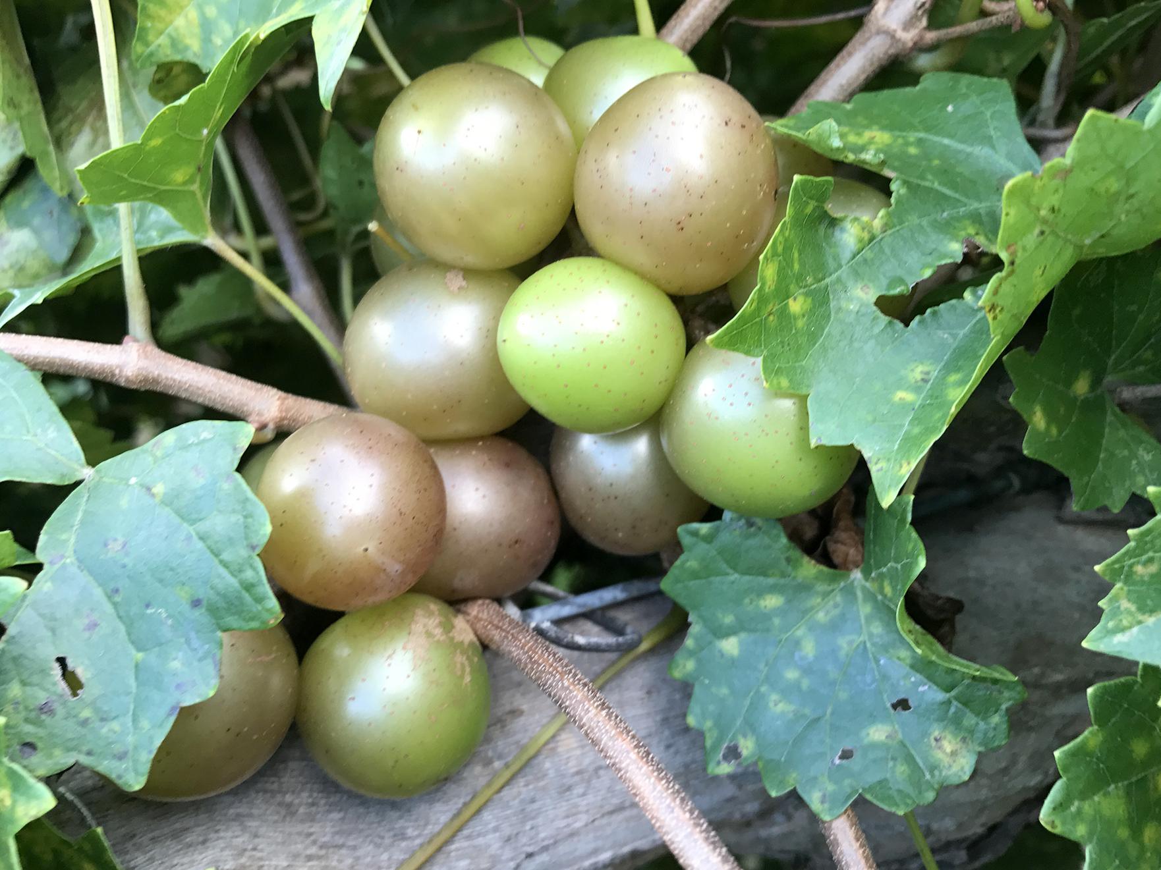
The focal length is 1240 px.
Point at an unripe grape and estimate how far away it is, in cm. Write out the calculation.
Location: (678, 182)
Opposite edges: (673, 291), (682, 73)
Apparent span = sqrt((682 - 673)^2 + (291 - 73)^2) = 218 px
Actual span ≈ 2.4 cm
Distance = focal length * actual span / apparent span = 1240 * 2.4 / 218 = 13.7 cm
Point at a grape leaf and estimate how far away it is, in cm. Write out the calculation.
Location: (825, 667)
Opposite edges: (676, 563), (972, 768)
Apparent span = sqrt((972 - 676)^2 + (768 - 563)^2) = 360 px
Actual span ≈ 4.3 cm
Distance = focal length * actual span / apparent span = 1240 * 4.3 / 360 = 14.8 cm
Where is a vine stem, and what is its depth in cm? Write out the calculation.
Location: (275, 295)
Opposite edges: (209, 234), (341, 359)
Apparent span = sqrt((341 - 209)^2 + (359 - 234)^2) = 182 px
Actual span ≈ 2.2 cm
Distance = focal length * actual span / apparent span = 1240 * 2.2 / 182 = 15.0 cm
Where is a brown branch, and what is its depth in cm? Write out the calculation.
Location: (283, 228)
Opposite edges: (234, 117), (340, 375)
Apparent span = sqrt((340 - 234)^2 + (375 - 117)^2) = 279 px
Actual span ≈ 4.0 cm
Distance = focal length * actual span / apparent span = 1240 * 4.0 / 279 = 17.8 cm
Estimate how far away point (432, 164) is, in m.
0.137
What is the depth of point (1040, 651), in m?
0.170
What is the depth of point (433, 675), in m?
0.142
